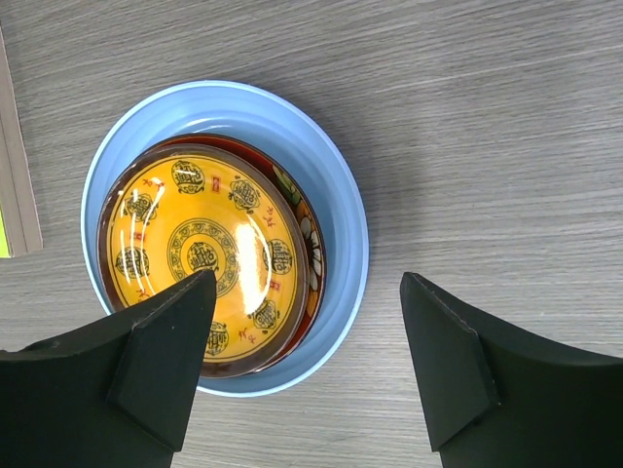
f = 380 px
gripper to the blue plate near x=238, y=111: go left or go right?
left
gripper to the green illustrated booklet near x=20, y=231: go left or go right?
left
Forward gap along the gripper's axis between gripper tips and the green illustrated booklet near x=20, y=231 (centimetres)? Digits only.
10.6
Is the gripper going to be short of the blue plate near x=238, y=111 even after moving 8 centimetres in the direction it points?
yes
